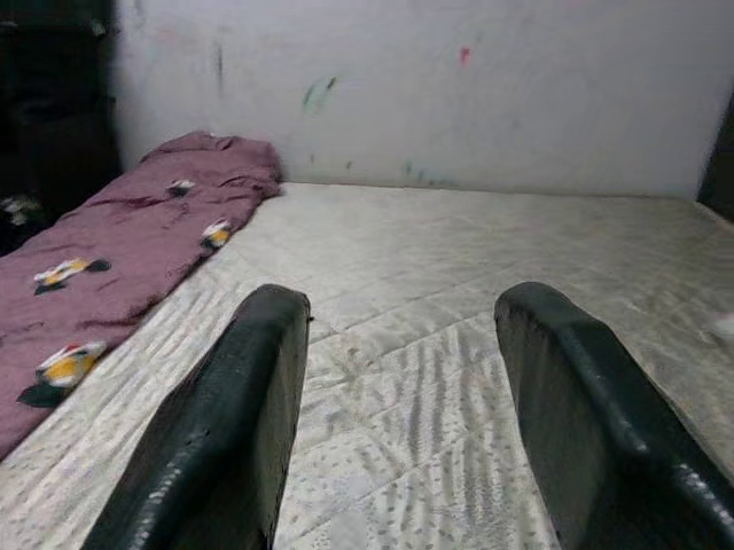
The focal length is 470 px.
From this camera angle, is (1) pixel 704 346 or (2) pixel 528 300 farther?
(1) pixel 704 346

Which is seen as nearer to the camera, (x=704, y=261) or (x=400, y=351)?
(x=400, y=351)

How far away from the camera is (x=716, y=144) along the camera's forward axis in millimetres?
1250

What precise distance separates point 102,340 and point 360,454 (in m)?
0.462

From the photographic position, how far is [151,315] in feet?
2.717

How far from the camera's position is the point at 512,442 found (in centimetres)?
57.1

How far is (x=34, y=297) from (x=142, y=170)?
1.931 ft

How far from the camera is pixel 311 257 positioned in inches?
40.12

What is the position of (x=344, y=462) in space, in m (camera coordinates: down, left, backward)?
(0.226, 0.027, -0.549)

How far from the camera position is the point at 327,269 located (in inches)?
38.18

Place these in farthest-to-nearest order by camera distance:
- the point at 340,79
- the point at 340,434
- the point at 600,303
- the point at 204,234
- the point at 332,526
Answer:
1. the point at 340,79
2. the point at 204,234
3. the point at 600,303
4. the point at 340,434
5. the point at 332,526

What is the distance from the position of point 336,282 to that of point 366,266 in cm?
8.8

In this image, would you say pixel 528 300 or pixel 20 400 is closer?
pixel 528 300

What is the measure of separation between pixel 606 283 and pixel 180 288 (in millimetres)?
830

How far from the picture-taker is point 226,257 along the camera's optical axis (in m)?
1.023

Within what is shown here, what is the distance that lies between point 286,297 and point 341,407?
0.572m

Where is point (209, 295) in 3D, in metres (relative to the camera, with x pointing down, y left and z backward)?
(0.048, 0.300, -0.888)

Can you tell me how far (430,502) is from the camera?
0.501 m

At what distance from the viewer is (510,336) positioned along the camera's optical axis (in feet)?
0.327

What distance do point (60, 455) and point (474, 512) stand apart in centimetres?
49.0

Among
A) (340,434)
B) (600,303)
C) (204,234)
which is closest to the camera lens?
(340,434)

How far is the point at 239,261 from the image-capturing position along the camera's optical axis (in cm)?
100.6

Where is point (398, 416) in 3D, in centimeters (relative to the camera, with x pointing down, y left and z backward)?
(19.2, -4.1, -61.2)
